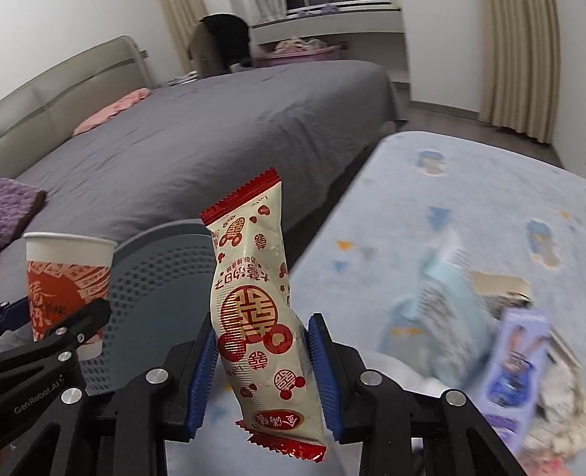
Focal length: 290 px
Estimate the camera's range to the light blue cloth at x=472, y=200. It's roughly 12.7 inches from the lens.
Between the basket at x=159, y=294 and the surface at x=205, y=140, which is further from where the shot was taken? Farther: the surface at x=205, y=140
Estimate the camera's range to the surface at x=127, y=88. About 72.7 inches from the camera.
